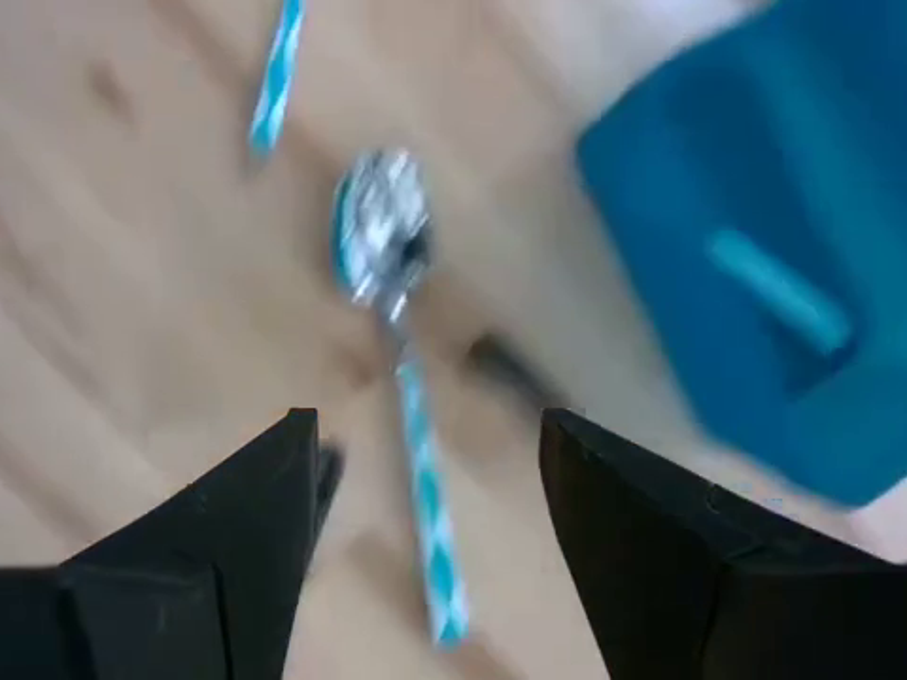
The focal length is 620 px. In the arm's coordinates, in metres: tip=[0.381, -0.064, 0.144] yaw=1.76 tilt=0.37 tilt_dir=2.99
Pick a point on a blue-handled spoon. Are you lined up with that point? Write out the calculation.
Blue-handled spoon: pixel (393, 322)
Where the gripper would land: (364, 377)
Error right in the picture ≈ 0.012 m
Error up in the picture ≈ 0.023 m
Picture right, in the arm's axes = (cos(yaw), sin(yaw)) = (cos(1.76), sin(1.76)) = (-0.188, 0.982)
Picture up, in the arm's axes = (-sin(yaw), cos(yaw)) = (-0.982, -0.188)
Move = error right × picture right + error up × picture up = 0.012 × (-0.188, 0.982) + 0.023 × (-0.982, -0.188) = (-0.025, 0.007) m
Target = tip + move = (0.381, -0.064) + (-0.025, 0.007) = (0.356, -0.057) m
Distance to move = √((-0.025)² + 0.007²) = 0.026 m
Lined up (within 0.02 m)? 0.026 ≥ 0.02, so no
